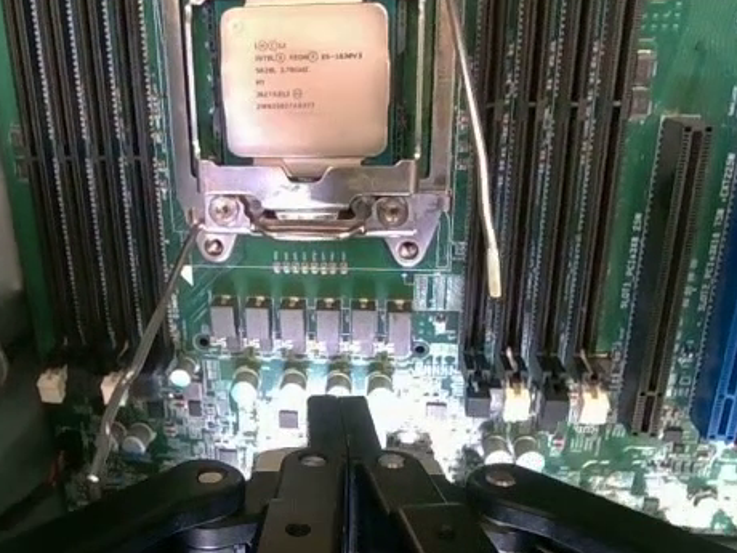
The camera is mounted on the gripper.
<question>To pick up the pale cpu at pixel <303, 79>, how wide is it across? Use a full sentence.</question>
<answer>The width across the pale cpu at pixel <303, 79> works out to 4.3 centimeters.</answer>
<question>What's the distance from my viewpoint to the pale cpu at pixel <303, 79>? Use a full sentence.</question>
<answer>Measured from the camera, the pale cpu at pixel <303, 79> is 15.9 centimeters away.</answer>
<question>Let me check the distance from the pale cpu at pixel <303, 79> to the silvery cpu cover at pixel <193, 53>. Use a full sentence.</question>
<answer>The straight-line distance between the pale cpu at pixel <303, 79> and the silvery cpu cover at pixel <193, 53> is 3.0 centimeters.</answer>
